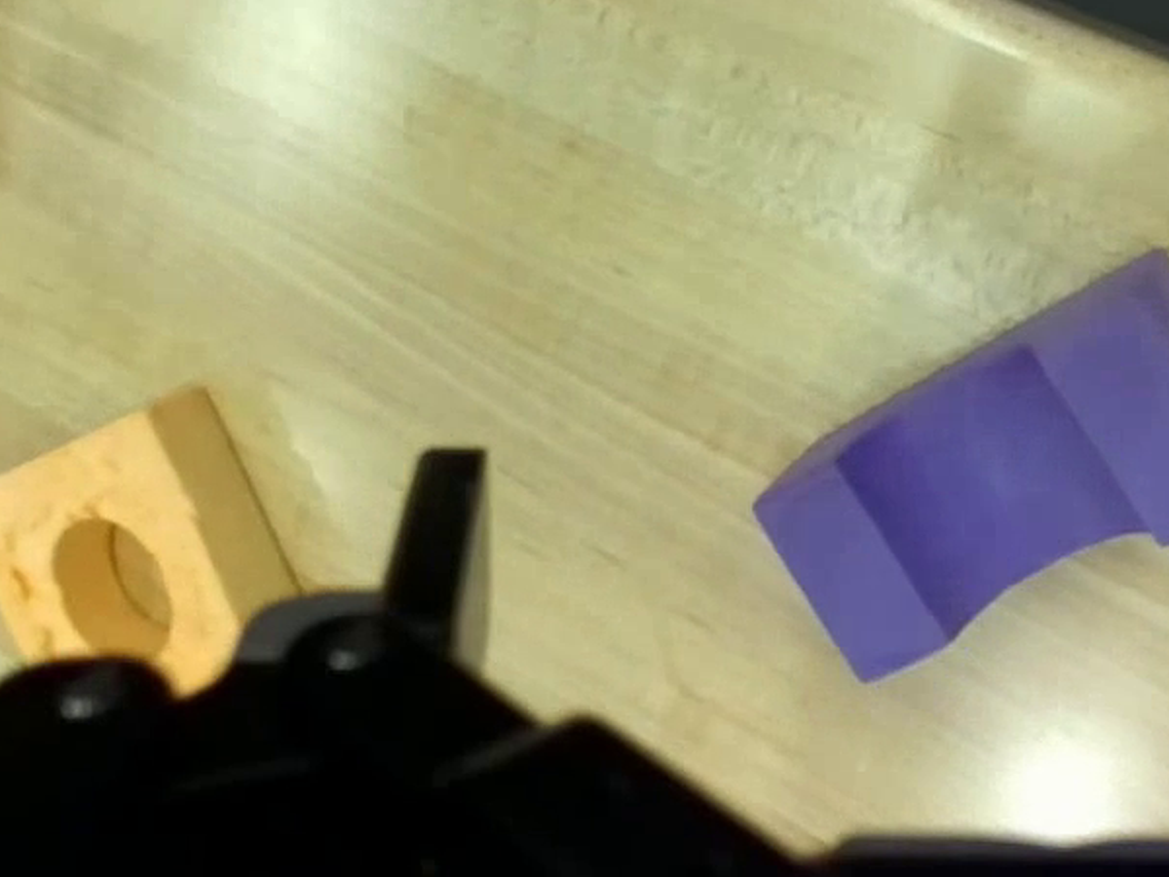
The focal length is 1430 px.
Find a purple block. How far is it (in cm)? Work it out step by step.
Position in the image: (1084, 435)
Edge pixels: (957, 362), (1067, 555)
Size in the image = sqrt((1067 - 957)^2 + (555 - 362)^2) = 222 px
Actual size ≈ 3.8 cm
Distance = focal length * actual size / size in the image = 1430 * 3.8 / 222 = 24.5 cm
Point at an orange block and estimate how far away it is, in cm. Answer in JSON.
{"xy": [123, 542], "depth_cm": 37.2}
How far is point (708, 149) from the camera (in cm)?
27.8
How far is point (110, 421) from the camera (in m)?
0.36
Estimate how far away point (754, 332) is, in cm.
28.3
